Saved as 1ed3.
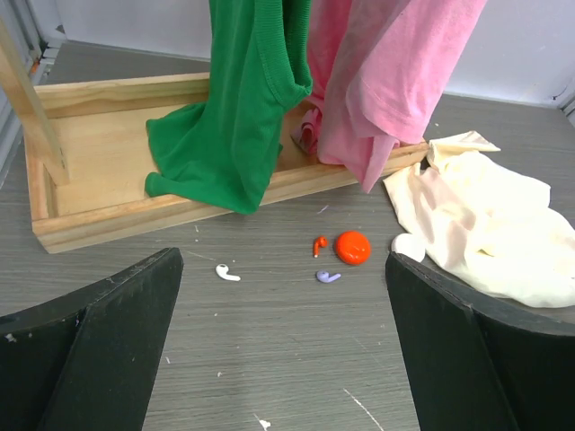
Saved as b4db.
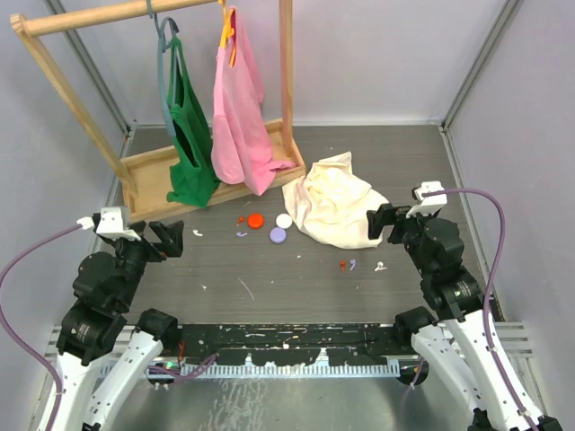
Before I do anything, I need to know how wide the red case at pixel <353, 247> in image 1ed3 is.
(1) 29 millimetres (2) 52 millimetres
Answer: (2) 52 millimetres
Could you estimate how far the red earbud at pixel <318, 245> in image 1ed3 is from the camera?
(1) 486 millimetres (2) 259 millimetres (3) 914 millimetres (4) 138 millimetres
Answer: (1) 486 millimetres
